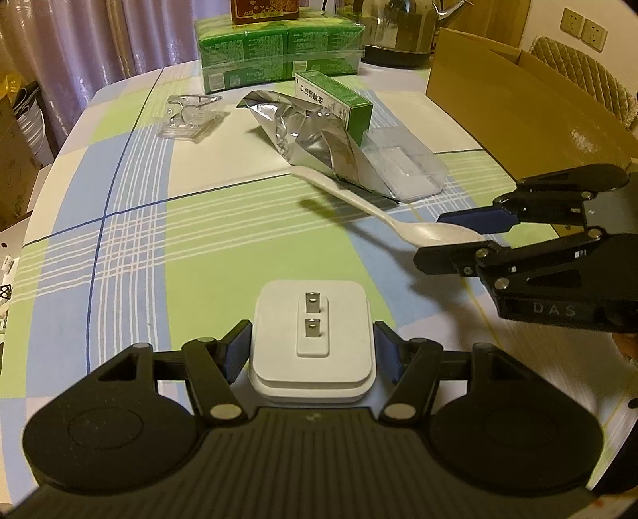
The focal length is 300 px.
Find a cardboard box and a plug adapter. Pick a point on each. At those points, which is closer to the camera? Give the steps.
Cardboard box: at (313, 85), depth ≈ 29.6 cm
Plug adapter: at (313, 339), depth ≈ 13.0 cm
Depths: 13.0 < 29.6
Closer: plug adapter
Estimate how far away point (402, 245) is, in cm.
23.4
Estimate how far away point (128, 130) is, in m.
0.336
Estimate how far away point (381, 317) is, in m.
0.197
